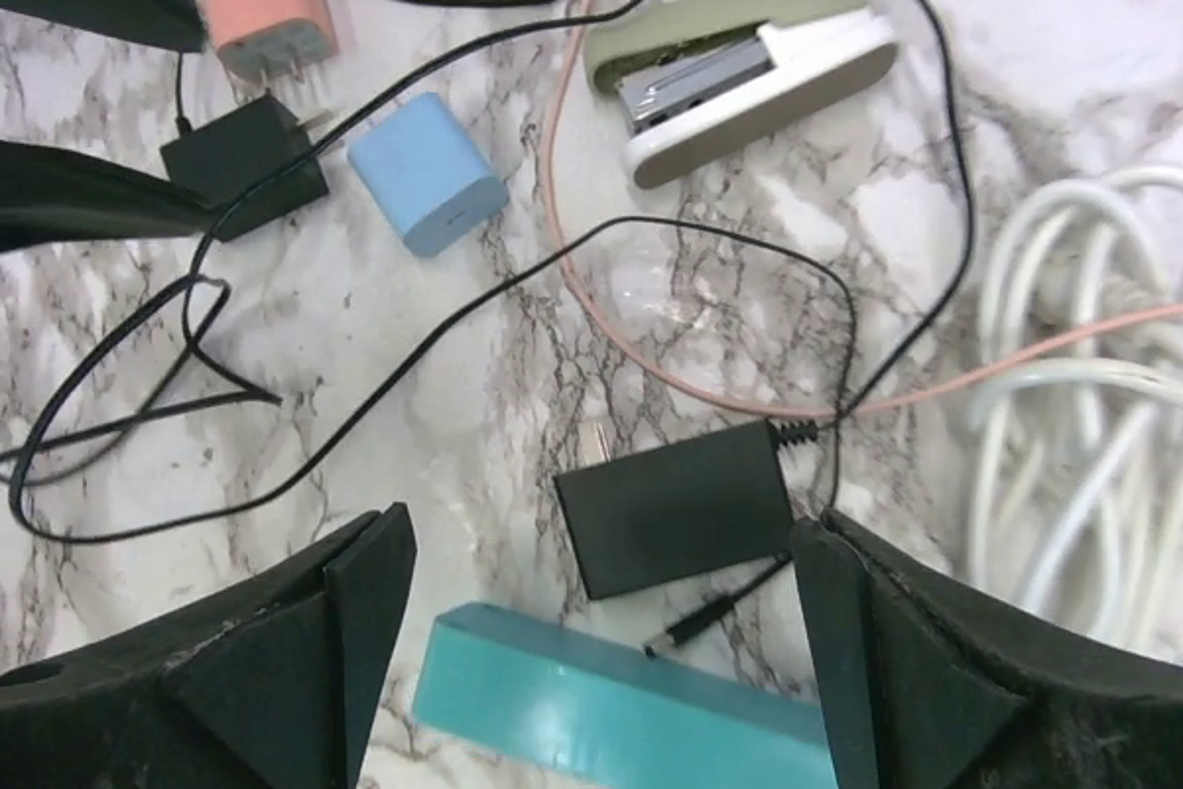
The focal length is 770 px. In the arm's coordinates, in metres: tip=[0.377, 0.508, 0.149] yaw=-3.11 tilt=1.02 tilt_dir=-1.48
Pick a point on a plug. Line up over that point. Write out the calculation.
Plug: pixel (221, 158)
Where the gripper would land: (651, 535)
Error right in the picture ≈ -0.160 m
Error up in the picture ≈ 0.142 m
Picture right, in the arm's axes = (cos(yaw), sin(yaw)) = (cos(-3.11), sin(-3.11)) = (-1.000, -0.032)
Picture up, in the arm's axes = (-sin(yaw), cos(yaw)) = (0.032, -1.000)
Move = error right · picture right + error up · picture up = -0.160 · (-1.000, -0.032) + 0.142 · (0.032, -1.000) = (0.165, -0.137) m
New position = tip + move = (0.377, 0.508) + (0.165, -0.137) = (0.542, 0.371) m
Length of the move = √(0.165² + (-0.137)²) = 0.214 m
Already lined up (within 0.02 m)? 0.214 ≥ 0.02, so no
